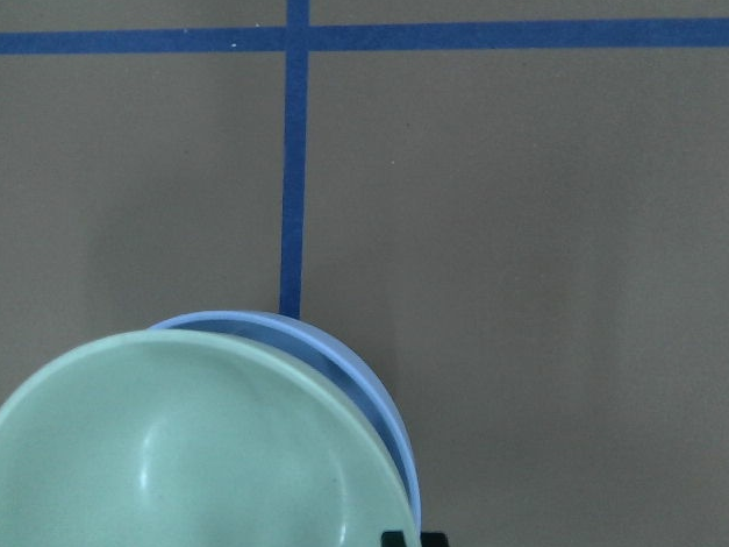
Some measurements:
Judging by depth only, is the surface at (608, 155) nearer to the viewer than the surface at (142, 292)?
Yes.

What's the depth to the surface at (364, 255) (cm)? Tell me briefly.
Roughly 22.9 cm.

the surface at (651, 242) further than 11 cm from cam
Yes.

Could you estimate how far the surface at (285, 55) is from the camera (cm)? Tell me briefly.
Estimated at 22.4 cm.

